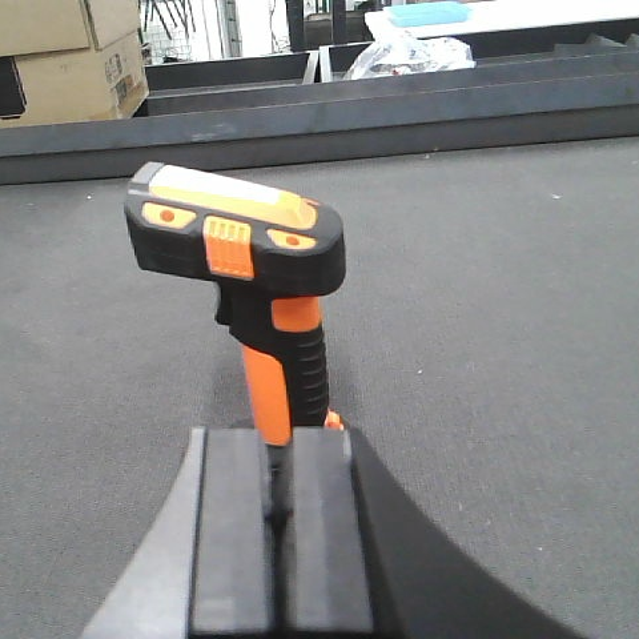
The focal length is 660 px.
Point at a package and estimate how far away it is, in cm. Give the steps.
Location: (401, 53)
Edge pixels: (358, 57), (469, 46)
Size in the image = √((469 - 358)² + (57 - 46)²) = 112 px
Physical size ≈ 26.2 cm
Distance from the camera = focal length · physical size / size in the image = 660 · 26.2 / 112 = 154.4 cm
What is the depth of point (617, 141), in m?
0.833
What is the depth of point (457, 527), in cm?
35.4
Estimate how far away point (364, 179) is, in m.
0.813
